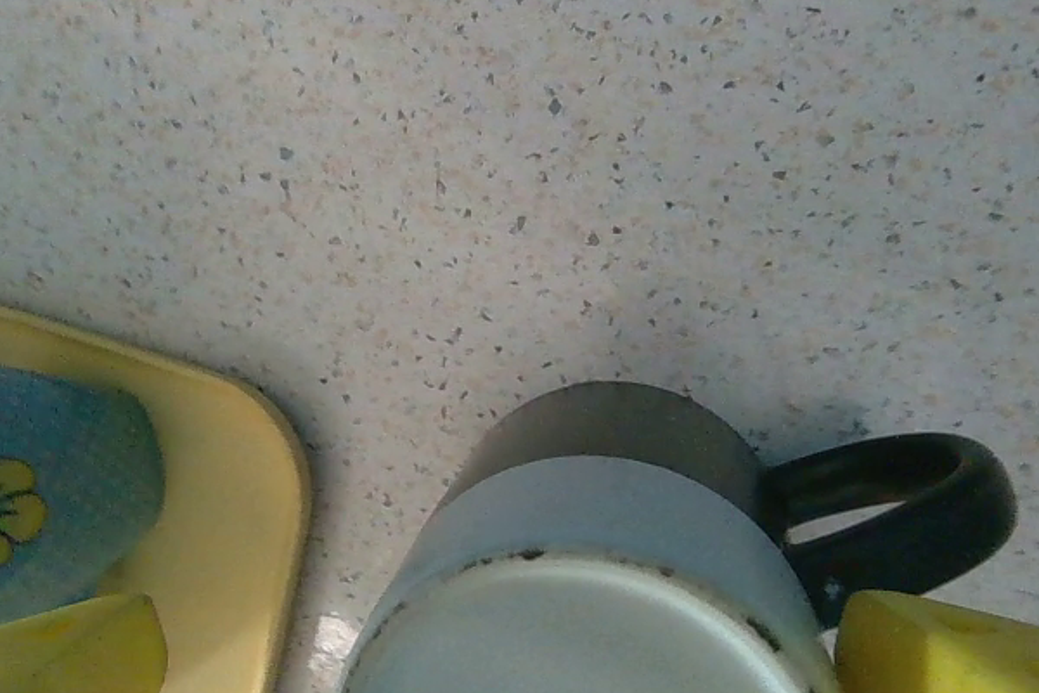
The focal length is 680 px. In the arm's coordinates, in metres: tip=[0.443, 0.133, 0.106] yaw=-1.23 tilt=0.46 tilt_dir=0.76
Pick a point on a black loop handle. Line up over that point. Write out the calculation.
Black loop handle: pixel (953, 517)
Where the gripper would land: (497, 627)
Offset right in the picture ≈ 0.069 m
Offset up in the picture ≈ 0.012 m
Picture right, in the arm's axes = (cos(yaw), sin(yaw)) = (cos(-1.23), sin(-1.23)) = (0.334, -0.942)
Picture up, in the arm's axes = (-sin(yaw), cos(yaw)) = (0.942, 0.334)
Move = offset right × picture right + offset up × picture up = 0.069 × (0.334, -0.942) + 0.012 × (0.942, 0.334) = (0.034, -0.061) m
Target = tip + move = (0.443, 0.133) + (0.034, -0.061) = (0.477, 0.072) m
Distance to move = √(0.034² + (-0.061)²) = 0.070 m
Lined up before moving (within 0.02 m)? 0.070 ≥ 0.02, so no
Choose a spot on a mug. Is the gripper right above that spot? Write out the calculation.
Mug: pixel (606, 612)
Where the gripper would land: (497, 627)
Offset right in the picture ≈ 0.015 m
Offset up in the picture ≈ 0.007 m
Picture right, in the arm's axes = (cos(yaw), sin(yaw)) = (cos(-1.23), sin(-1.23)) = (0.334, -0.942)
Picture up, in the arm's axes = (-sin(yaw), cos(yaw)) = (0.942, 0.334)
Move = offset right × picture right + offset up × picture up = 0.015 × (0.334, -0.942) + 0.007 × (0.942, 0.334) = (0.012, -0.012) m
Target = tip + move = (0.443, 0.133) + (0.012, -0.012) = (0.455, 0.121) m
Distance to move = √(0.012² + (-0.012)²) = 0.017 m
Lined up (within 0.02 m)? 0.017 < 0.02, so yes
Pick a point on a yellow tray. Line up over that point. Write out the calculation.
Yellow tray: pixel (217, 563)
Where the gripper would land: (497, 627)
Offset right in the picture ≈ -0.106 m
Offset up in the picture ≈ -0.026 m, after correcting for the viewing angle (in raw pixels, the point is above the landing spot)
Picture right, in the arm's axes = (cos(yaw), sin(yaw)) = (cos(-1.23), sin(-1.23)) = (0.334, -0.942)
Picture up, in the arm's axes = (-sin(yaw), cos(yaw)) = (0.942, 0.334)
Move = offset right × picture right + offset up × picture up = -0.106 × (0.334, -0.942) + (-0.026) × (0.942, 0.334) = (-0.060, 0.091) m
Target = tip + move = (0.443, 0.133) + (-0.060, 0.091) = (0.383, 0.224) m
Distance to move = √((-0.060)² + 0.091²) = 0.109 m
Lined up before moving (within 0.02 m)? 0.109 ≥ 0.02, so no
